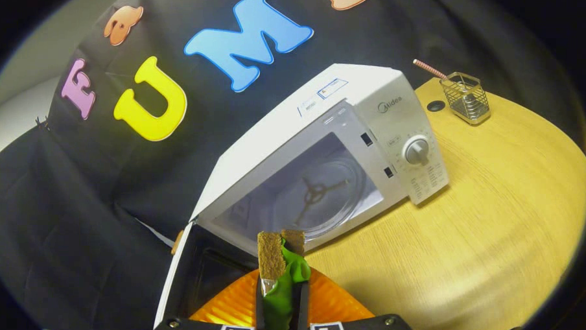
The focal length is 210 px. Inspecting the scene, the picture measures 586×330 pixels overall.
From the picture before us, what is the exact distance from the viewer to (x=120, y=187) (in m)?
0.750

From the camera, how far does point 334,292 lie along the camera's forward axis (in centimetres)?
9.3

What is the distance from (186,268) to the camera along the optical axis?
0.720 feet

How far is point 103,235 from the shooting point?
608mm

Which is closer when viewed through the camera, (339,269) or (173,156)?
(339,269)

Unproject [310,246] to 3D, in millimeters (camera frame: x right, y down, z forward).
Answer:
(35, 179, 379)

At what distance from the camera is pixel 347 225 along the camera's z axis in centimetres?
35.6

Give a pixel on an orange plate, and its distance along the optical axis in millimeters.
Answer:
(224,305), 79 millimeters

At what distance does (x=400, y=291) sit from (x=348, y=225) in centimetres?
16.5

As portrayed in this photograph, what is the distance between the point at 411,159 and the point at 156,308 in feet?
3.551

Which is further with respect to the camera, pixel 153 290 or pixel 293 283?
pixel 153 290

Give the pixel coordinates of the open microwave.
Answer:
[328, 153]

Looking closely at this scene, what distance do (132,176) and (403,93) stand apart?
0.994 meters

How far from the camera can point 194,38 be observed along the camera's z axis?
52.8 centimetres

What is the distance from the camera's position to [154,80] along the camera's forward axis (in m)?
0.587

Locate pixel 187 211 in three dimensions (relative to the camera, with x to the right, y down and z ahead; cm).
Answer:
(-47.3, 22.7, 84.1)

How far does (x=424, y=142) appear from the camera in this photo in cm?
23.8

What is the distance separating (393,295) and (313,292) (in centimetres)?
23.6

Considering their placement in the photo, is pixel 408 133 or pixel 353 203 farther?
pixel 353 203
